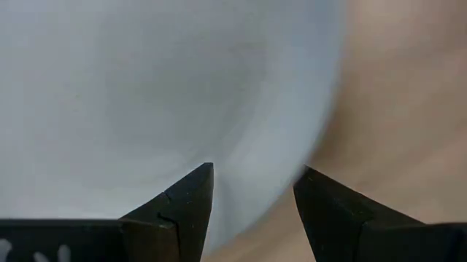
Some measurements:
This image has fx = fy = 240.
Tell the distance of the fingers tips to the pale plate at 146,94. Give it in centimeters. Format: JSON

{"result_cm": 6.5}

